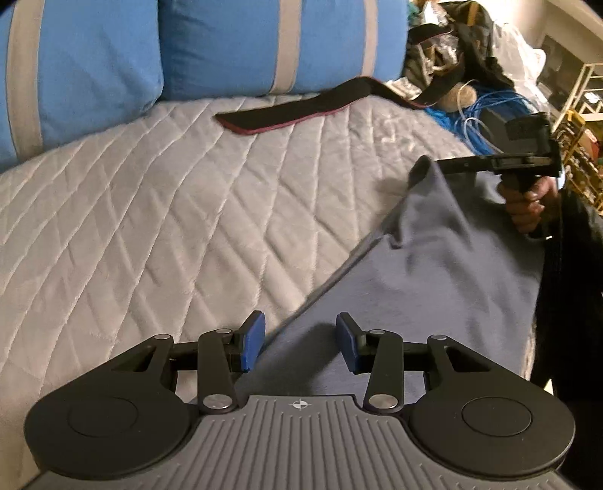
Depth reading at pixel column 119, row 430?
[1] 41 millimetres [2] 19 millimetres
1
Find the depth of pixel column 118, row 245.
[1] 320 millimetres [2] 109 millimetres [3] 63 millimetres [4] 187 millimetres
4
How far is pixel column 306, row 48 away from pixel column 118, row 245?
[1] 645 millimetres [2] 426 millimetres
2
